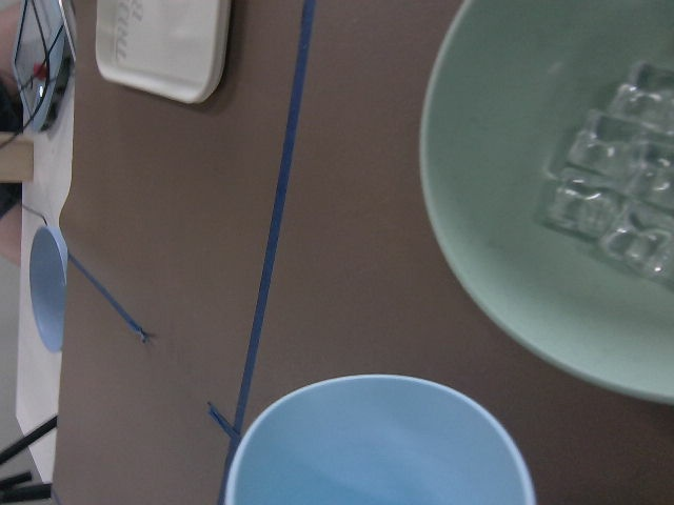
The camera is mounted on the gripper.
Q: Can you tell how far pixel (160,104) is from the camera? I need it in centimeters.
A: ~42.2 cm.
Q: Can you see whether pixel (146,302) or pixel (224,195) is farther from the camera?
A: Pixel (146,302).
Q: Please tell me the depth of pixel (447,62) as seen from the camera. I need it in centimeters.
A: ~15.7 cm.
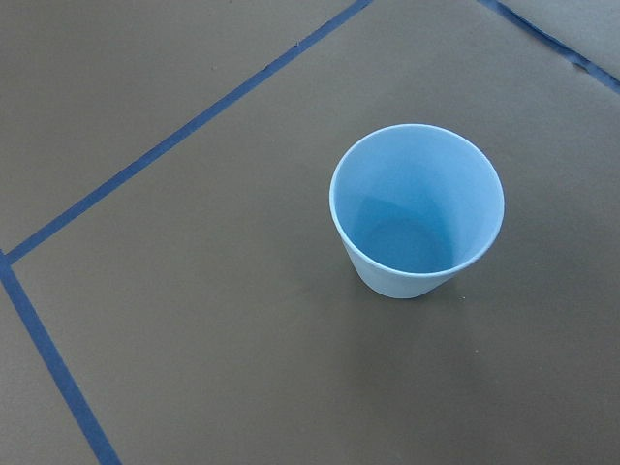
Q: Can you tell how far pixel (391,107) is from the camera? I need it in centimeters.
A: ~31.9 cm.
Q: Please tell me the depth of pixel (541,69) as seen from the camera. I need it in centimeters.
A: ~31.7 cm.
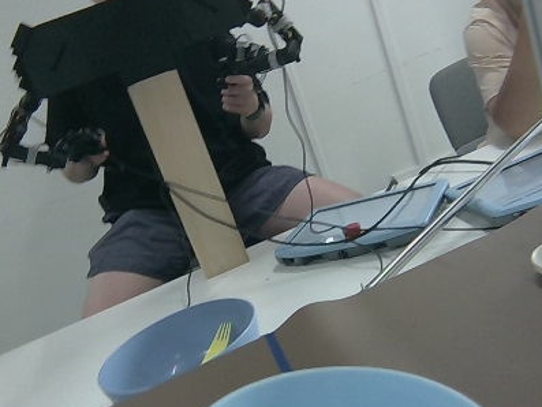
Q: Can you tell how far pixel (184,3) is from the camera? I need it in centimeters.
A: ~119.1 cm.
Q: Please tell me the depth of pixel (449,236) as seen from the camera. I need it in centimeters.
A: ~94.5 cm.
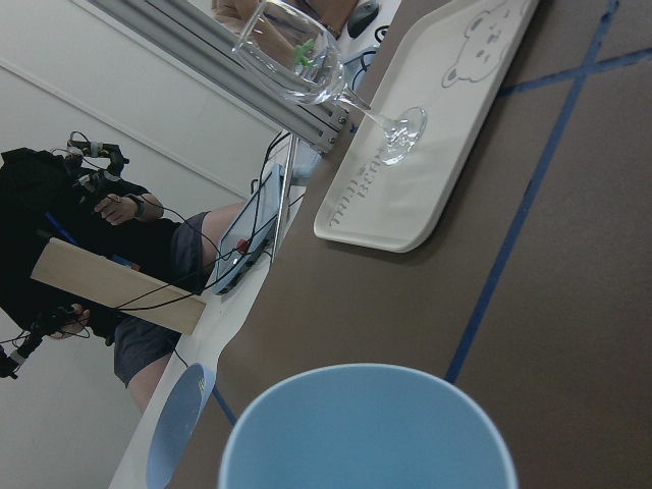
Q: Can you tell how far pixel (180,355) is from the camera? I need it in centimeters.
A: ~123.7 cm.
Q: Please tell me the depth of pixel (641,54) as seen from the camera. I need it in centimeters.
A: ~29.8 cm.
